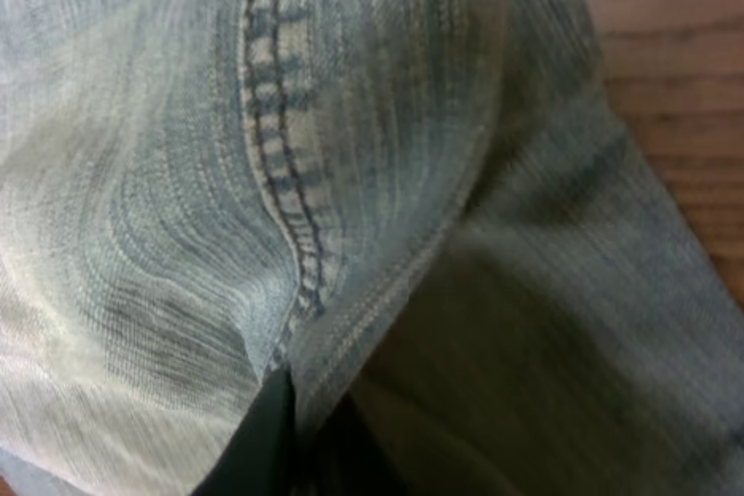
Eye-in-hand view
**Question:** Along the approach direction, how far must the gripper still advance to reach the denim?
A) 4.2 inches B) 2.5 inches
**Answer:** B

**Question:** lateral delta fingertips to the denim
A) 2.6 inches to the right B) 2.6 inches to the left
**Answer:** B

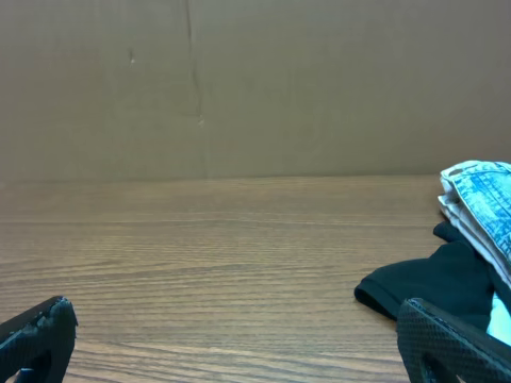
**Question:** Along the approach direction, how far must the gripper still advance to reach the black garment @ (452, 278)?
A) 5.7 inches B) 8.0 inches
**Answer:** B

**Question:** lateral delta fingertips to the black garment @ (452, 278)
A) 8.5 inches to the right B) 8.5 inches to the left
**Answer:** A

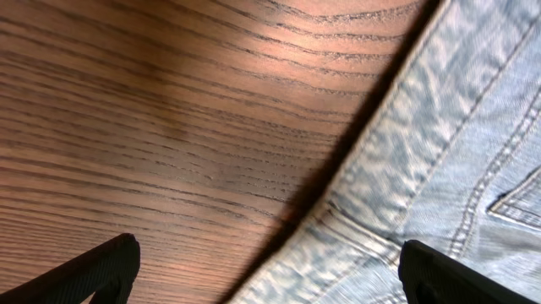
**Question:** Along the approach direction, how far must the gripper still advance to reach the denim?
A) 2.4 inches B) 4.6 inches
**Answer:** A

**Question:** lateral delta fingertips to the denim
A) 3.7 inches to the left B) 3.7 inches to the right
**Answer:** B

